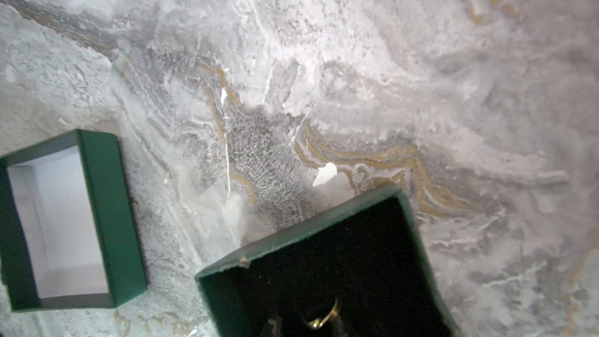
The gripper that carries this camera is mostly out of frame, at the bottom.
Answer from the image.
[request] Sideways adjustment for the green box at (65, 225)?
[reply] 158 mm left.
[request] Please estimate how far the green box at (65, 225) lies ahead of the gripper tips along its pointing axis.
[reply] 59 mm.
